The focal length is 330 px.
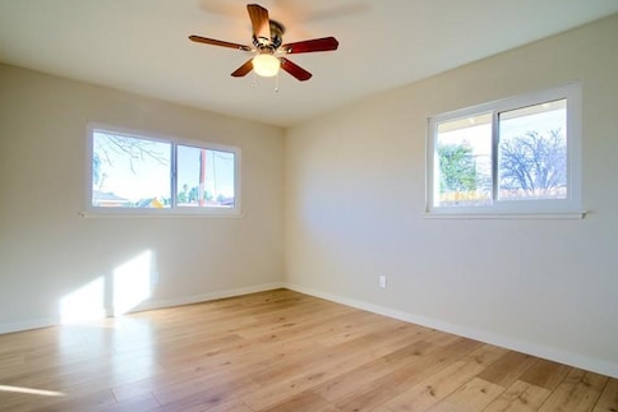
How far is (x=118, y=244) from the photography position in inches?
142

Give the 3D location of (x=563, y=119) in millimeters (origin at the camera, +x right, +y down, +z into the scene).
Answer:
(1920, -648, 2491)

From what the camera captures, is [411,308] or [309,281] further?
[309,281]

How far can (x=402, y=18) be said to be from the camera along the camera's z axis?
2.32 metres

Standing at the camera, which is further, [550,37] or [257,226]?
[257,226]

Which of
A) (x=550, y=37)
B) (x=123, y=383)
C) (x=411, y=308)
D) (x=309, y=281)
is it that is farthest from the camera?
(x=309, y=281)

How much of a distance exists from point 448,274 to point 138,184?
11.4 ft

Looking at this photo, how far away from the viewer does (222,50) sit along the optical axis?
9.11 feet

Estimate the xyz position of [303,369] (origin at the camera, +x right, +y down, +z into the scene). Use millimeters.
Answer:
(-40, 1140, 2251)

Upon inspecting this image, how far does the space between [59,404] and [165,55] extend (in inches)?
103

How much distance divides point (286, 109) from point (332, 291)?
241cm

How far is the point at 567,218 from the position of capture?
2384mm

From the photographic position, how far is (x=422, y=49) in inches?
108

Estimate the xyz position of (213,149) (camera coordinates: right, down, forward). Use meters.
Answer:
(-1.25, -0.73, 4.40)

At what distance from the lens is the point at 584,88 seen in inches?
92.9

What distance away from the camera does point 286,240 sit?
5.02 metres

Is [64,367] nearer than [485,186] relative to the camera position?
Yes

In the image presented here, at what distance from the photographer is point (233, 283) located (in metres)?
4.48

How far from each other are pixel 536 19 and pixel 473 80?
2.23 feet

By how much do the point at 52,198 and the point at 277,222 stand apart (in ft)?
8.83

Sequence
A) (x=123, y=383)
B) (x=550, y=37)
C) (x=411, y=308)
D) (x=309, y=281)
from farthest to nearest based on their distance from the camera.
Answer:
1. (x=309, y=281)
2. (x=411, y=308)
3. (x=550, y=37)
4. (x=123, y=383)

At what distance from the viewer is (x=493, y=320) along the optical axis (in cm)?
273

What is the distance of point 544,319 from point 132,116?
4408 millimetres
